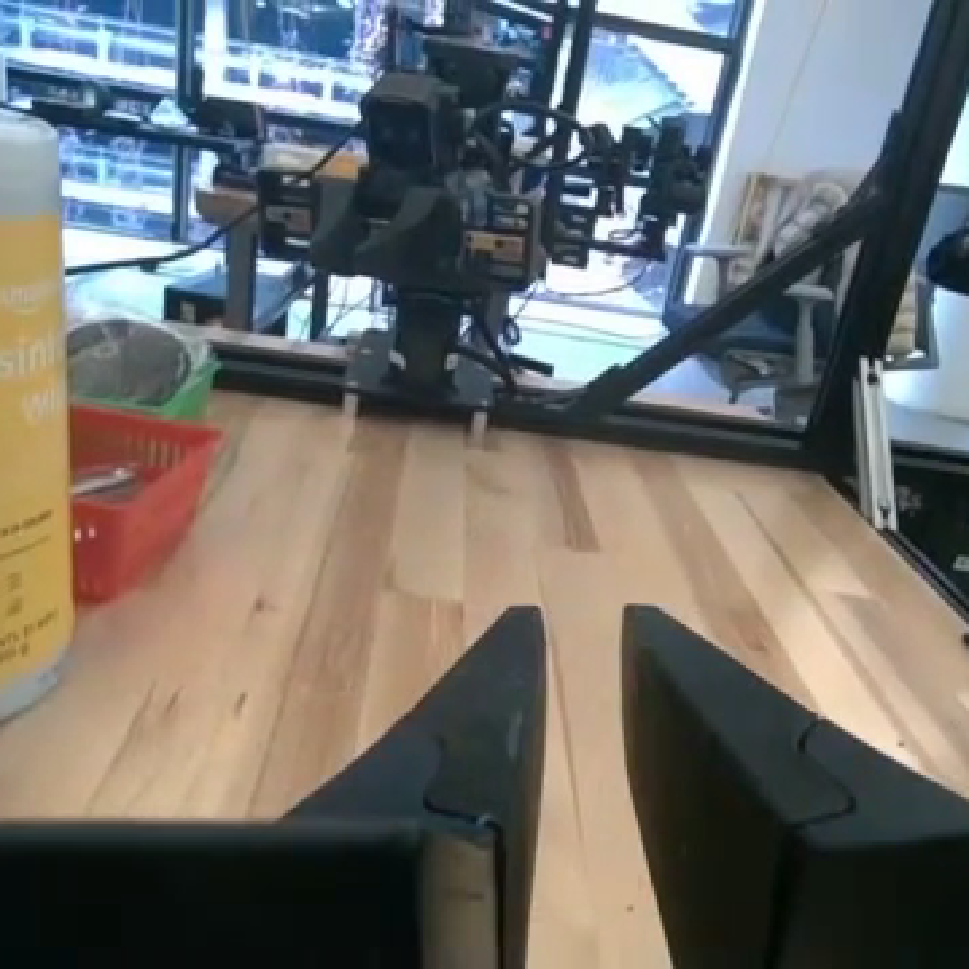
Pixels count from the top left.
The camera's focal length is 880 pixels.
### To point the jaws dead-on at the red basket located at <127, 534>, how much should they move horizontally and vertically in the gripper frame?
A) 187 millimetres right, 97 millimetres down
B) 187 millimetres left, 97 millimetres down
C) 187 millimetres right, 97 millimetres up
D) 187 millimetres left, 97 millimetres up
B)

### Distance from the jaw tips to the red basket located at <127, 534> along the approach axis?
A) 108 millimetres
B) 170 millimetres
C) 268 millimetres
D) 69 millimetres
C)

